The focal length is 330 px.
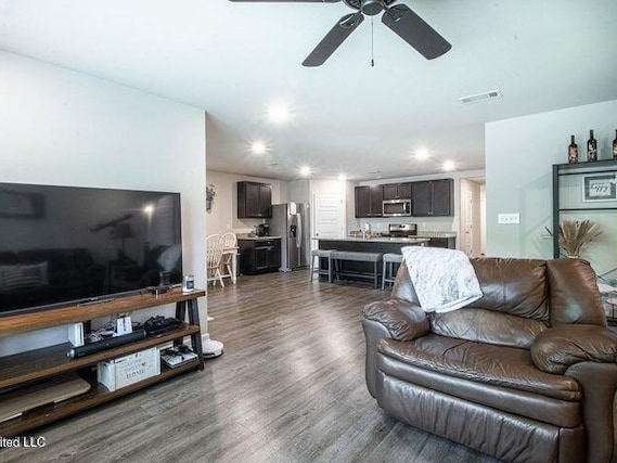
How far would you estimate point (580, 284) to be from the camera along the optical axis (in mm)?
2109

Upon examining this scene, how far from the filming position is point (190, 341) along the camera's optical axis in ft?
10.3

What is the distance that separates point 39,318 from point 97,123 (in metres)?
1.51

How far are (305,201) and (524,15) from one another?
7.01m

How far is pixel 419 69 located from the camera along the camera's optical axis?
103 inches

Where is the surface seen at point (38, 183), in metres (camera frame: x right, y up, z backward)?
(-1.91, 0.34, -2.28)

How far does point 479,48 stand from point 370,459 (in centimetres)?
263

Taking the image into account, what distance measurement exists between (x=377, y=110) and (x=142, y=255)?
269 centimetres

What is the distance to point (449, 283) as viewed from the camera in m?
2.38

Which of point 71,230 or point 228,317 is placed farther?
point 228,317

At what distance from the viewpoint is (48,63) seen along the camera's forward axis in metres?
2.32

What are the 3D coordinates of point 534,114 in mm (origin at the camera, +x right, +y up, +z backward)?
(2473, 1287, -3761)

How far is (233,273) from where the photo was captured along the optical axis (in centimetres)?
673

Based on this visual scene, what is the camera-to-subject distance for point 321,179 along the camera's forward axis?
8856 millimetres

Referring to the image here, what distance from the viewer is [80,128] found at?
2.48 m

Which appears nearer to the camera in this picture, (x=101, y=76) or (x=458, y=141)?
(x=101, y=76)

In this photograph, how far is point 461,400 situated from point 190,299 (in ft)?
6.81

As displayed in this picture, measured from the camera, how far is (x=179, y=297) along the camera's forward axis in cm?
263

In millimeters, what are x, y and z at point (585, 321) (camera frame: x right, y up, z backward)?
(1600, -522, -1995)

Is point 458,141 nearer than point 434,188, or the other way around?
point 458,141

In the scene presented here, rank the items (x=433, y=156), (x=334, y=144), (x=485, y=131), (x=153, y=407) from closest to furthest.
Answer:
(x=153, y=407), (x=485, y=131), (x=334, y=144), (x=433, y=156)

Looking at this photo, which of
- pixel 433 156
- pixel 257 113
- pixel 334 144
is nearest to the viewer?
pixel 257 113

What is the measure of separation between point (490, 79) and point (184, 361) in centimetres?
342
